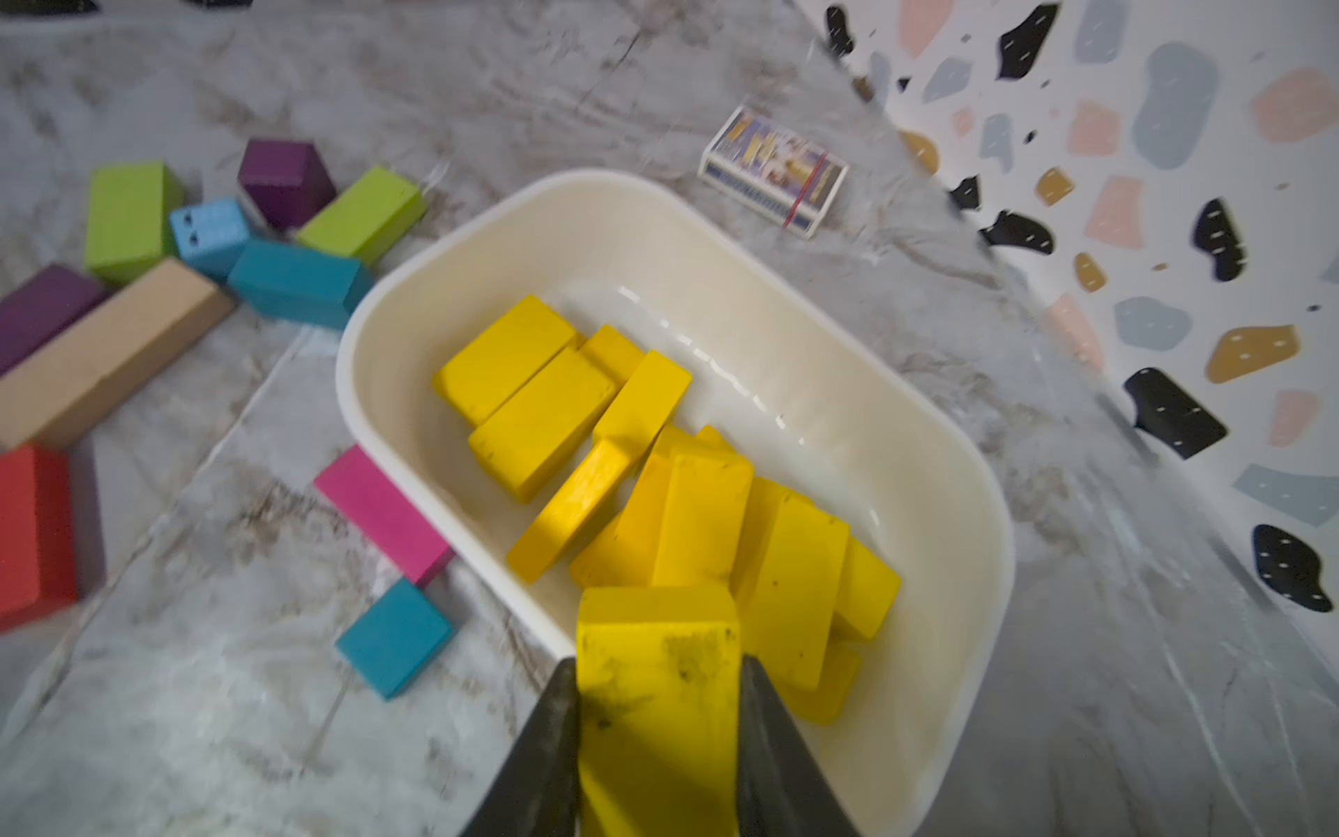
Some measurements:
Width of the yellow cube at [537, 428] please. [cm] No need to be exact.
~3 centimetres

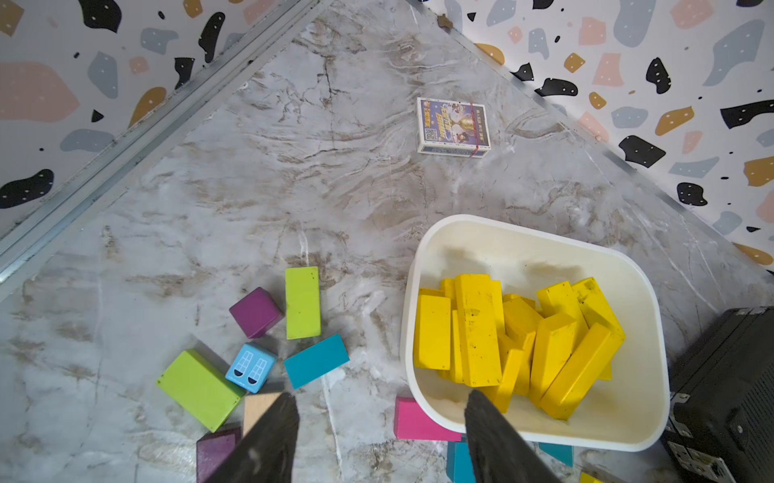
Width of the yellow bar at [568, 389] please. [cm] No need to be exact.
~3 centimetres

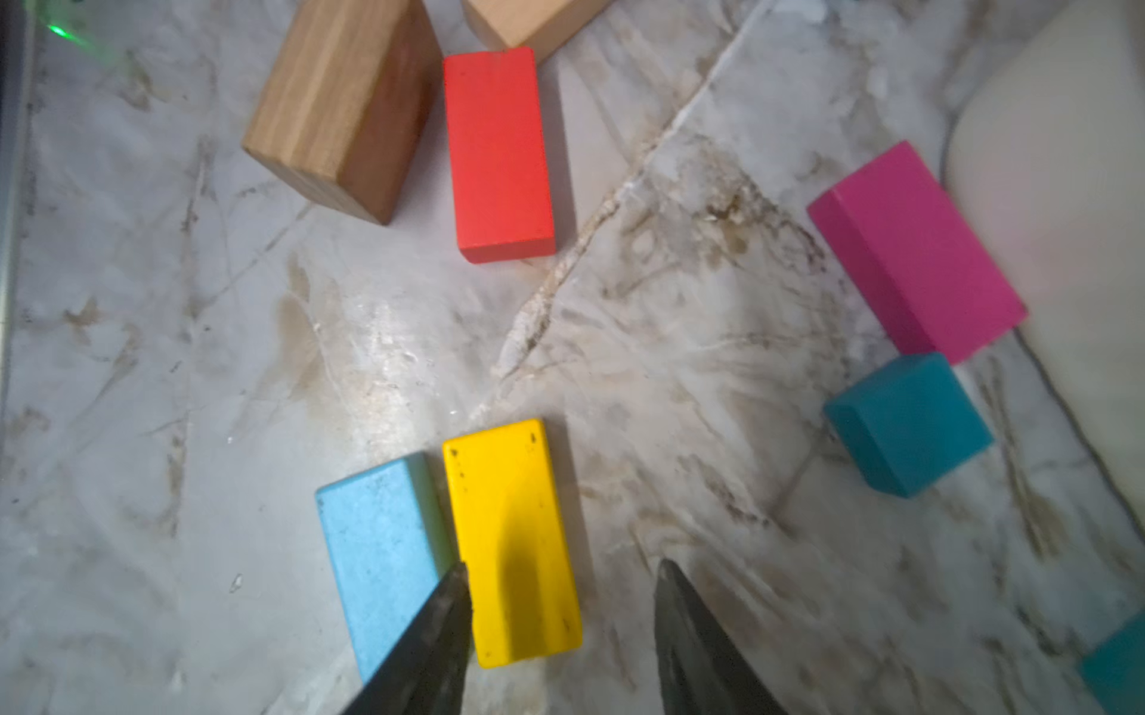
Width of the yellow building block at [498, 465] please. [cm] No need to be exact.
~3 centimetres

